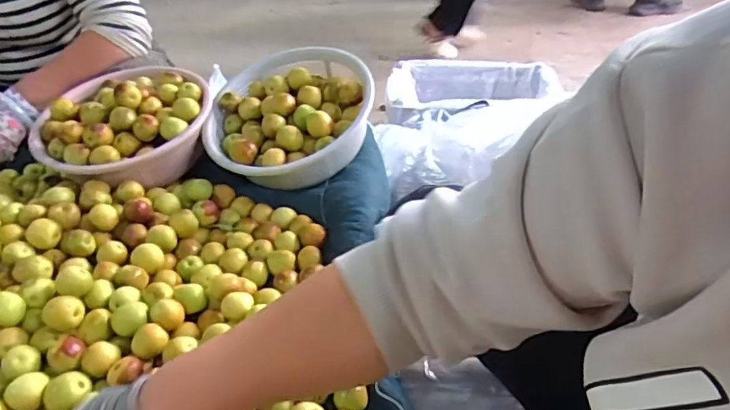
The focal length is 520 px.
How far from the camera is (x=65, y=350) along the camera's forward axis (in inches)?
19.65

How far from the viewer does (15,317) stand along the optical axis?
1.726ft

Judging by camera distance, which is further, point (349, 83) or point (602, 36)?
point (602, 36)

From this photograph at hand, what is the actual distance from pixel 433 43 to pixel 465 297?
1876 millimetres

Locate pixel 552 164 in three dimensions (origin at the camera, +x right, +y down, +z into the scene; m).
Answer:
(0.097, -0.021, 0.272)

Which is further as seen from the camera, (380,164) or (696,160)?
(380,164)

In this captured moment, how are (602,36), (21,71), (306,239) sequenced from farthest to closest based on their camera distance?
(602,36) > (21,71) > (306,239)

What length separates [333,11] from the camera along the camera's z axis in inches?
103.99

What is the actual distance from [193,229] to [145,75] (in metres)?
0.333

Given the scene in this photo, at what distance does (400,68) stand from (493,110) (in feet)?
1.544

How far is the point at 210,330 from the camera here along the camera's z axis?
522mm

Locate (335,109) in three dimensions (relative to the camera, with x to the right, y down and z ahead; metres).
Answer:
(-0.042, -0.136, 0.752)

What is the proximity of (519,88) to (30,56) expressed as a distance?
118.4 cm

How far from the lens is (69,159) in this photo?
0.688 meters

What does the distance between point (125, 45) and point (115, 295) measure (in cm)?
55.5

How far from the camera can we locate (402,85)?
1.480m

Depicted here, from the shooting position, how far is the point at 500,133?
93.1 centimetres

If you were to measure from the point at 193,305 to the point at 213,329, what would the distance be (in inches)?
2.36

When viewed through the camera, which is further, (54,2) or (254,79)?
(54,2)

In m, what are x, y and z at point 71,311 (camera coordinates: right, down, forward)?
(-0.291, 0.105, 0.515)

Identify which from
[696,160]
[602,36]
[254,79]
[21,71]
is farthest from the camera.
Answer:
[602,36]

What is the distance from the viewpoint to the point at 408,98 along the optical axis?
4.690 feet

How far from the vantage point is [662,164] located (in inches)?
8.34
